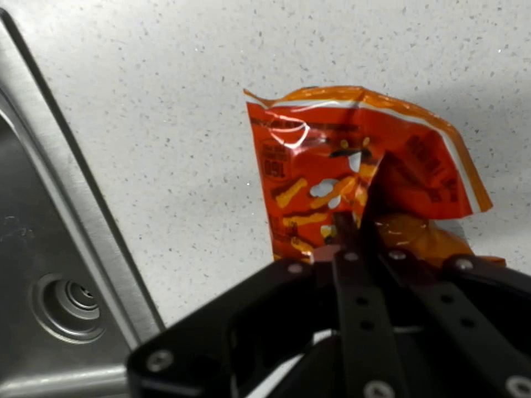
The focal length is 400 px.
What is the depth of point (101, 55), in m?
0.29
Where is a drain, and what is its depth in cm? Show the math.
Position in the image: (64, 303)
Edges: (31, 292), (103, 328)
Size in the image = √((103 - 31)² + (328 - 292)²) = 80 px
True size ≈ 11.2 cm
Distance from the camera = focal length · true size / size in the image = 400 · 11.2 / 80 = 56.0 cm
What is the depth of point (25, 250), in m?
0.54
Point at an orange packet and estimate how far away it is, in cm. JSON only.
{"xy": [342, 136], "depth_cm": 15.2}
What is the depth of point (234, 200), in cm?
31.9
